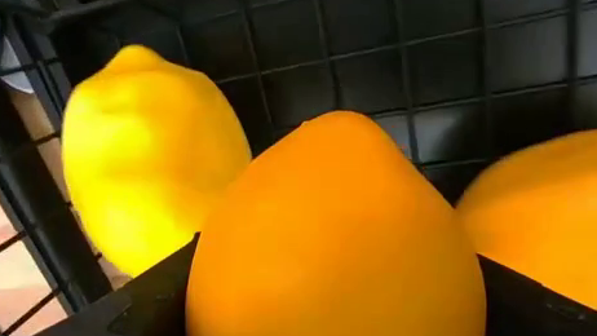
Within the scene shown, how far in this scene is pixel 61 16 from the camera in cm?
15.2

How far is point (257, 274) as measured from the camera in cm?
6.4

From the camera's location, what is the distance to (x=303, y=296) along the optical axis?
0.202 feet

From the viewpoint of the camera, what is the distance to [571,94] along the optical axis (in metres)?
0.153

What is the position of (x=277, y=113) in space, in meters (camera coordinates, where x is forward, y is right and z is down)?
(0.177, -0.009, -0.023)

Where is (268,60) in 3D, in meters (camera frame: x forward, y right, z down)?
(0.169, -0.013, -0.043)

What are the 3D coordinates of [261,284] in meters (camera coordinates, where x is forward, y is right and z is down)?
(0.063, -0.006, 0.018)

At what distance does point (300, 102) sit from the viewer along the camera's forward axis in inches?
6.83

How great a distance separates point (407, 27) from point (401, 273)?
0.377ft

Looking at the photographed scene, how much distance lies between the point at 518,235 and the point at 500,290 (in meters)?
0.061

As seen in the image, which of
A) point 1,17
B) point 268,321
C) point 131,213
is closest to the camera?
point 268,321

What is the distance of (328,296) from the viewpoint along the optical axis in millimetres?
62

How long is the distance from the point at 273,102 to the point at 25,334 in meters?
0.242

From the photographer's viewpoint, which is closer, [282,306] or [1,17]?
[282,306]

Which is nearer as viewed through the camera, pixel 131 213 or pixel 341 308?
pixel 341 308

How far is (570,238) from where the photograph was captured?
12.5cm

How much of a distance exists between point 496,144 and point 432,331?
0.121 meters

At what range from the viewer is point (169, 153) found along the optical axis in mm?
126

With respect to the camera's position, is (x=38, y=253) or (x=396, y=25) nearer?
(x=396, y=25)

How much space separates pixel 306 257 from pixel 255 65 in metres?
0.122

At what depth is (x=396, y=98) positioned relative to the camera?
6.52 inches

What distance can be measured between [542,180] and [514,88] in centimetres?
4.2

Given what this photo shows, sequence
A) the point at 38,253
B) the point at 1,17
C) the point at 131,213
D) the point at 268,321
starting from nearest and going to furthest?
the point at 268,321, the point at 131,213, the point at 1,17, the point at 38,253
